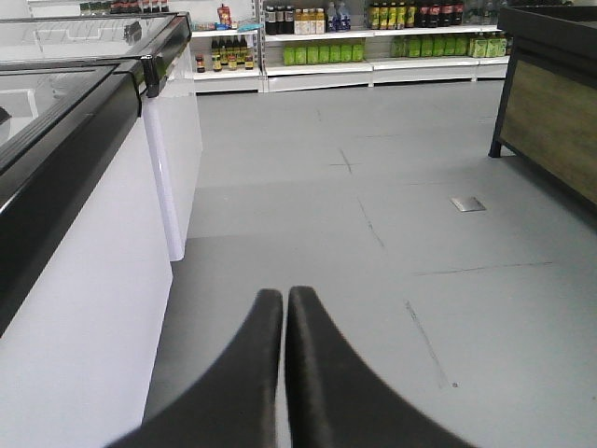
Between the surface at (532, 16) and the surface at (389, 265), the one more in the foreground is the surface at (389, 265).
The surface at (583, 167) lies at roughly 1.87 meters from the camera.
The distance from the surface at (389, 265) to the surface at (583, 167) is 0.91 meters.
